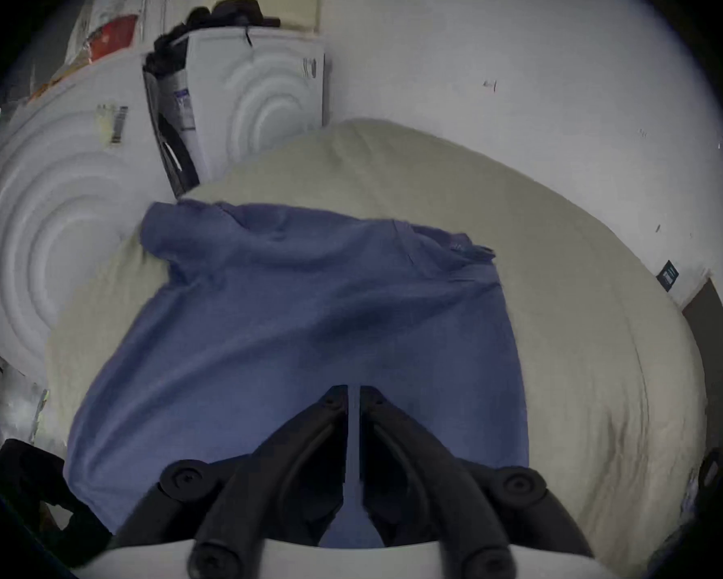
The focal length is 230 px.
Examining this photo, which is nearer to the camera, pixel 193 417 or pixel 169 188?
pixel 193 417

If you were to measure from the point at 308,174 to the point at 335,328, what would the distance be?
287mm

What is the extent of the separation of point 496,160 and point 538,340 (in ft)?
2.634

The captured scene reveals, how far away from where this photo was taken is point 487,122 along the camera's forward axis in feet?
2.008

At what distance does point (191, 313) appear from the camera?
16.9 centimetres

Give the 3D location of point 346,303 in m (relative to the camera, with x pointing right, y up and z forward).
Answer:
(-0.012, -0.011, 0.184)

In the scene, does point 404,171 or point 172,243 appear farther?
point 404,171

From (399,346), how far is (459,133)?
884mm

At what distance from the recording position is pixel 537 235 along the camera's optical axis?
0.323m

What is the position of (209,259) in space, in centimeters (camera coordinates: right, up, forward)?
(-15.7, 3.2, 20.3)

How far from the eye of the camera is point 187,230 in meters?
0.209

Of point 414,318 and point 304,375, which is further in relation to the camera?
point 414,318

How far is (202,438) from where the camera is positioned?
0.385 feet

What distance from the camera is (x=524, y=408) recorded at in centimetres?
14.3

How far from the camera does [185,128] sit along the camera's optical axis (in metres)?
0.334

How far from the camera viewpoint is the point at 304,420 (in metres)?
0.076

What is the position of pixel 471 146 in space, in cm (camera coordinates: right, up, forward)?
(41.9, 54.3, 70.2)

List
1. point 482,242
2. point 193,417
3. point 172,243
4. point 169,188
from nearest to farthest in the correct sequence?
1. point 193,417
2. point 172,243
3. point 482,242
4. point 169,188

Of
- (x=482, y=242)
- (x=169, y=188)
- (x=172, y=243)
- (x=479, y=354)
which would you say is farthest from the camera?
(x=169, y=188)

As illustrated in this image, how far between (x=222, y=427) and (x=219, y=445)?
1.4cm

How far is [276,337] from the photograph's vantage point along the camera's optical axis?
0.543 ft

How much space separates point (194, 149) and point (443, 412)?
0.659m

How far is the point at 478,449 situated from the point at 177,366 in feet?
0.779
